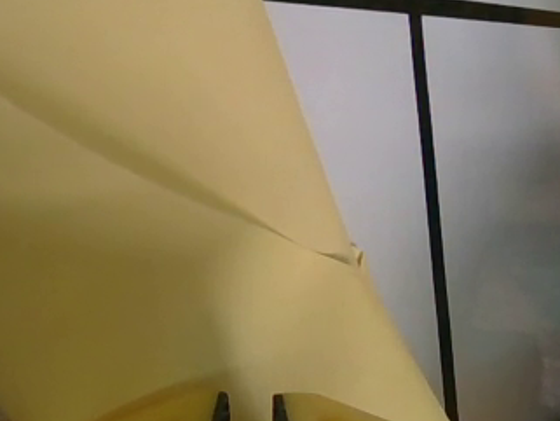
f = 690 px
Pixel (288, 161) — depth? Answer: About 4.3 inches.
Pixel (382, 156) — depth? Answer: About 4.9 inches.
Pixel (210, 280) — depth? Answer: About 3.8 inches.
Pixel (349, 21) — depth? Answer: About 4.7 inches.
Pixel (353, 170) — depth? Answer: About 4.7 inches.
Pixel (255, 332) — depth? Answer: About 3.9 inches.
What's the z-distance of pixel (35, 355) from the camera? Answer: Its depth is about 3.2 inches.
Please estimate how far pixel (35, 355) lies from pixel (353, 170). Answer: approx 2.4 inches
